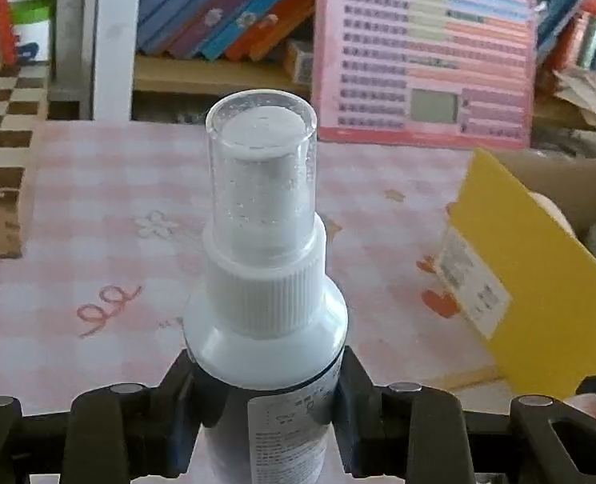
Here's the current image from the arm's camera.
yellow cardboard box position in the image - <534, 274>
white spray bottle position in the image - <270, 306>
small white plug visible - 0.
